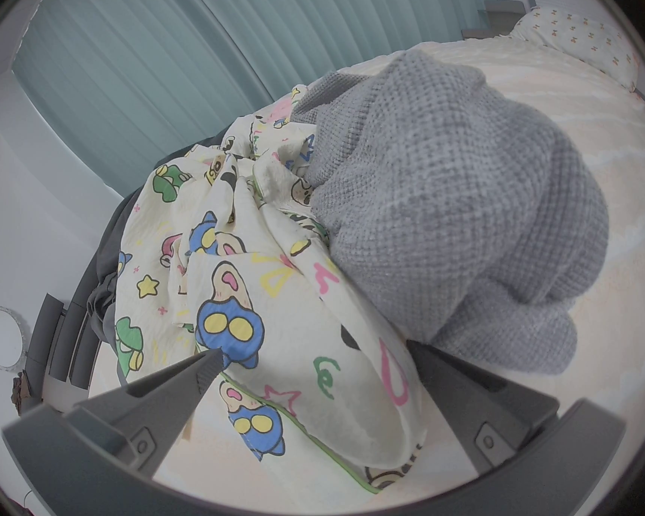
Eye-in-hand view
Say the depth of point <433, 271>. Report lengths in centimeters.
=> 5.4 centimeters.
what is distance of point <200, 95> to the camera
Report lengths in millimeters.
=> 833 millimeters.
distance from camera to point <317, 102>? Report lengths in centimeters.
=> 14.9 centimeters.
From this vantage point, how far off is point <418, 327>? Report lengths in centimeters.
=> 7.1 centimeters.
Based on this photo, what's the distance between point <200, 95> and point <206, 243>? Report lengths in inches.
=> 55.9 inches.
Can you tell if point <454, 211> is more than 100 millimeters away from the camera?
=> No.
